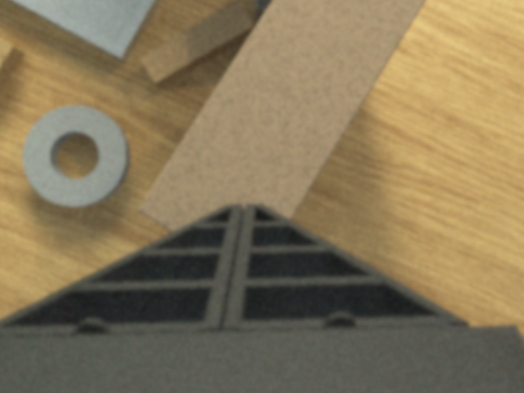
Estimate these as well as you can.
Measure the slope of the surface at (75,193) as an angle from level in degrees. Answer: 0°.
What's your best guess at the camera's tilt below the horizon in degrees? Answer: 88°.
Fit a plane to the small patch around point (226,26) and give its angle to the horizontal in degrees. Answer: 1°.
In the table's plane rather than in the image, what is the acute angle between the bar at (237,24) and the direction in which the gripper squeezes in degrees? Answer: 30°.
